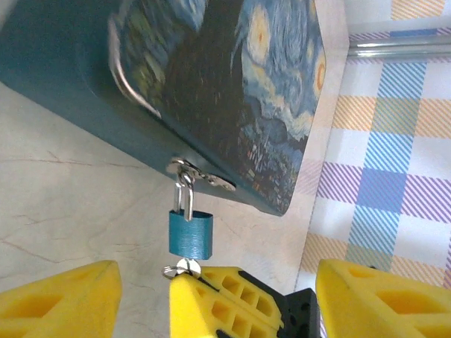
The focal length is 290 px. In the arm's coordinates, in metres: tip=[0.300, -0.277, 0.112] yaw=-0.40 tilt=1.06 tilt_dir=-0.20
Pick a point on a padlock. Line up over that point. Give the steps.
Padlock: pixel (191, 227)
Going straight down, the gripper lands at: (48, 214)
Error right in the image ≈ 0.045 m
Error up in the image ≈ -0.015 m
Image right, in the arm's axes = (cos(yaw), sin(yaw)) = (cos(-0.40), sin(-0.40)) = (0.921, -0.389)
Image up, in the arm's axes = (-sin(yaw), cos(yaw)) = (0.389, 0.921)
Move = error right × image right + error up × image up = 0.045 × (0.921, -0.389) + (-0.015) × (0.389, 0.921) = (0.036, -0.031) m
Target = tip + move = (0.300, -0.277) + (0.036, -0.031) = (0.336, -0.308) m
Distance to move = √(0.036² + (-0.031)²) = 0.048 m
Lined up to begin with (within 0.02 m)? 0.048 ≥ 0.02, so no
